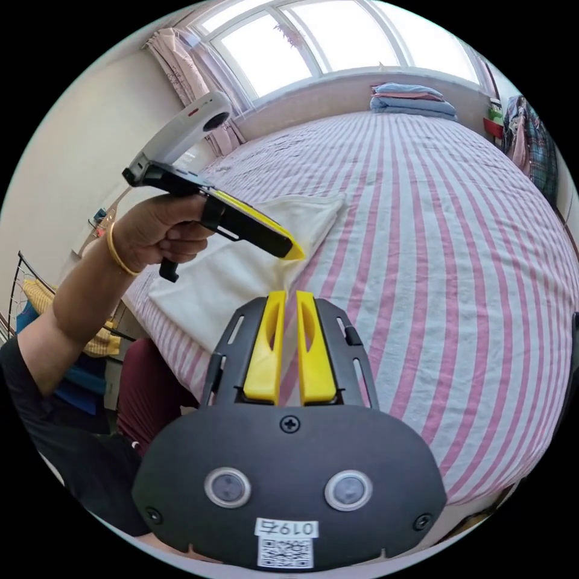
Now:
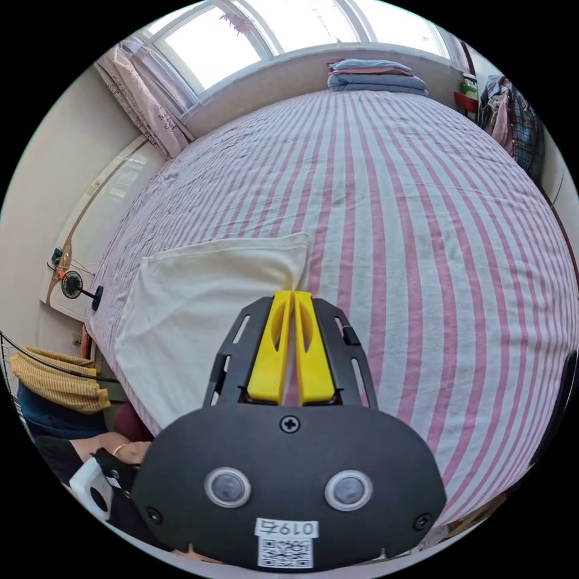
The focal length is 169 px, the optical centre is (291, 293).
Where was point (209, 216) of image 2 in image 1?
[268, 190]
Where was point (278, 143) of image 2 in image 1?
[327, 148]
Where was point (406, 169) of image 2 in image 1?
[420, 167]
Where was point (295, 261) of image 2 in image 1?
[339, 207]
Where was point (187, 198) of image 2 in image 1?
[244, 182]
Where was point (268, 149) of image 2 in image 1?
[318, 152]
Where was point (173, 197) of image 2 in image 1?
[228, 182]
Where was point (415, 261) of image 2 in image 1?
[420, 211]
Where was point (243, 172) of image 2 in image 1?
[297, 165]
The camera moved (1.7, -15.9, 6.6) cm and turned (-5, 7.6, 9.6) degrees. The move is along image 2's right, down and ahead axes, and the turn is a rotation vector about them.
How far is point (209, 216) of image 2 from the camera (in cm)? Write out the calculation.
Same point in image 1: (268, 190)
Lens distortion: too large to triangulate
Depth by eye ≈ 39.0 cm
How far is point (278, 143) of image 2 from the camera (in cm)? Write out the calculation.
Same point in image 1: (327, 148)
Lens distortion: too large to triangulate
Depth by eye ≈ 43.6 cm
